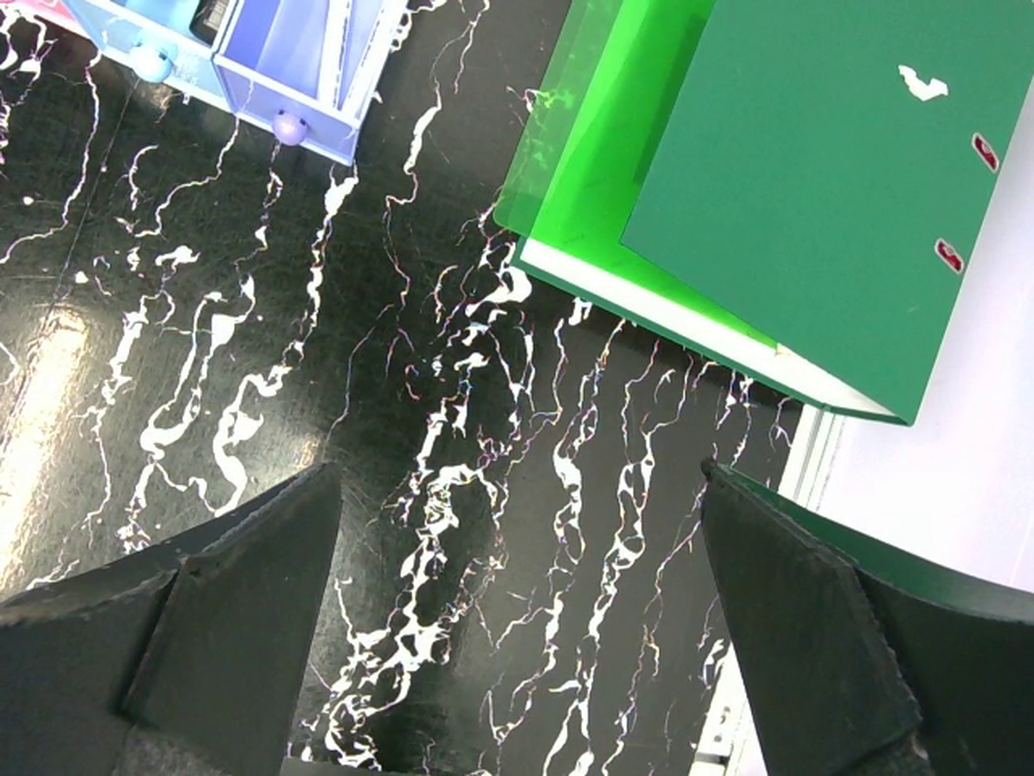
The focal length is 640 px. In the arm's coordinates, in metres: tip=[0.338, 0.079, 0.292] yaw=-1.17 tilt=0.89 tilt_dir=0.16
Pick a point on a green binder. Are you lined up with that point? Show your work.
Green binder: pixel (795, 160)
Where the gripper would land if lowered vertically: (404, 417)
Gap right in the picture ≈ 0.213 m
Gap up in the picture ≈ 0.149 m
Picture right, in the arm's axes = (cos(yaw), sin(yaw)) = (cos(-1.17), sin(-1.17)) = (0.390, -0.921)
Picture up, in the arm's axes = (-sin(yaw), cos(yaw)) = (0.921, 0.390)
Move = gap right · picture right + gap up · picture up = 0.213 · (0.390, -0.921) + 0.149 · (0.921, 0.390) = (0.220, -0.138) m
Goal = tip + move = (0.338, 0.079) + (0.220, -0.138) = (0.558, -0.059) m
Distance to move = √(0.220² + (-0.138)²) = 0.260 m
Lined up (within 0.02 m)? 0.260 ≥ 0.02, so no
